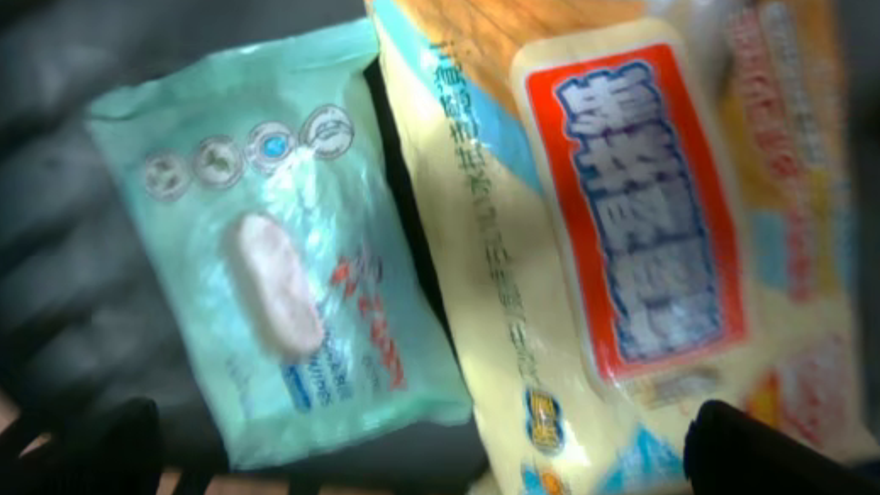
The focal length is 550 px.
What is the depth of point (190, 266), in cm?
15.0
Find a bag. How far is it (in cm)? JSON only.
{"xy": [238, 141], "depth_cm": 14.3}
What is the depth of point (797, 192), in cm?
13.8
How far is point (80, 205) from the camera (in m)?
0.17
